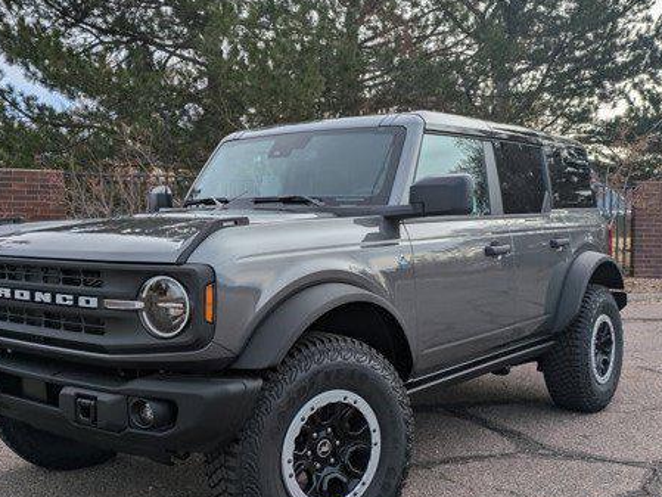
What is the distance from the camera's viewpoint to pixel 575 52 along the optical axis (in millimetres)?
19284

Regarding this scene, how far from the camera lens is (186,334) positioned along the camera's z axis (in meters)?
2.55

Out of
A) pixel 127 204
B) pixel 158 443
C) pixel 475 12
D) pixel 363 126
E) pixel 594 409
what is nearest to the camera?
pixel 158 443

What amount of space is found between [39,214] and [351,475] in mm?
9450

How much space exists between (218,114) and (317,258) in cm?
1220

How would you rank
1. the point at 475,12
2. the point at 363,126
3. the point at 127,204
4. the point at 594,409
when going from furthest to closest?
1. the point at 475,12
2. the point at 127,204
3. the point at 594,409
4. the point at 363,126

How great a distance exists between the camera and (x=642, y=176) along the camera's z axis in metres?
21.0

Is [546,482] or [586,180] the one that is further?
[586,180]

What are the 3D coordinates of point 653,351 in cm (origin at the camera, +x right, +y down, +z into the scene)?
(323, 103, 749)

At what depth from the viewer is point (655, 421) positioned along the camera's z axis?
4861 millimetres

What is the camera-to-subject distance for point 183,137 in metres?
14.6

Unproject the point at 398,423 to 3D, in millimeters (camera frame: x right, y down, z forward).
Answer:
(280, 727, 3058)

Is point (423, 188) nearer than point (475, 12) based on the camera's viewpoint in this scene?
Yes

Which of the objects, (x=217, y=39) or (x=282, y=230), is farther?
(x=217, y=39)

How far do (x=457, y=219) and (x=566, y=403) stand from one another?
1.80 m

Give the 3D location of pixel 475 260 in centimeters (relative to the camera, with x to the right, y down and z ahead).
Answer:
(77, 6, 391)

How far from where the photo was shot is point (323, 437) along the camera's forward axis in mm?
2904

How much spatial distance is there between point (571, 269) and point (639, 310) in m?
6.67

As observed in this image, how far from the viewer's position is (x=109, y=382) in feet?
8.75

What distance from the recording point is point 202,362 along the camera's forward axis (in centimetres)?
260

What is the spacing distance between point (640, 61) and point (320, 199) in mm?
18485

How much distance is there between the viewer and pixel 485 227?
4.09 metres

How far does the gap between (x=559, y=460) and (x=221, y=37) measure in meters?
11.6
